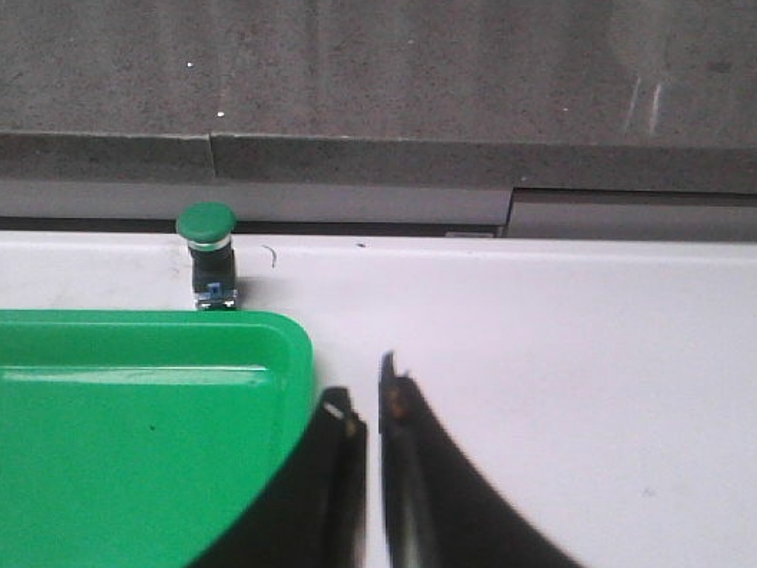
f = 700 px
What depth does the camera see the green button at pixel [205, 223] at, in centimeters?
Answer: Approx. 45.8 centimeters
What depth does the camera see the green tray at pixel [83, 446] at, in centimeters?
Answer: Approx. 41.1 centimeters
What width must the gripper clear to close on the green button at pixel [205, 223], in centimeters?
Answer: Approx. 3.7 centimeters
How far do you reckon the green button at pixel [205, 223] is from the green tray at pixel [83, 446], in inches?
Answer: Approx. 5.9 inches
